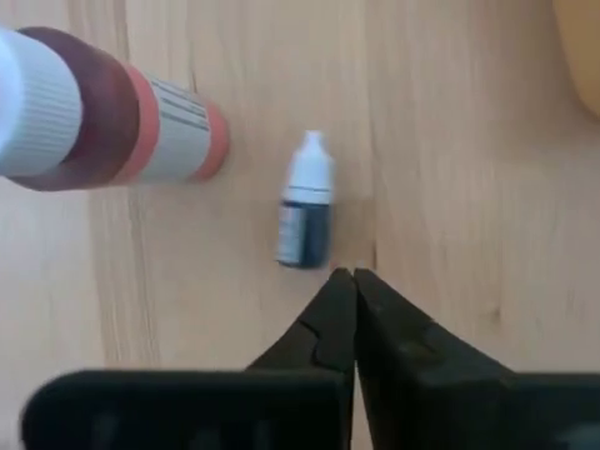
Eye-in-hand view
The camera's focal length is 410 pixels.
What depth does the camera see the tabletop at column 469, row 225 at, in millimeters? 151 millimeters
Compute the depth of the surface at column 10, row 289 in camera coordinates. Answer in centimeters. 18.7 centimeters
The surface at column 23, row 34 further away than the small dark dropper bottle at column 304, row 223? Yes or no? no
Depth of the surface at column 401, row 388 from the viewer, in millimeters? 66 millimeters
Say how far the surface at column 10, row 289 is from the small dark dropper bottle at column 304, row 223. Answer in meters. 0.141 meters
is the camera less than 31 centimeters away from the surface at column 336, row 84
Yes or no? yes
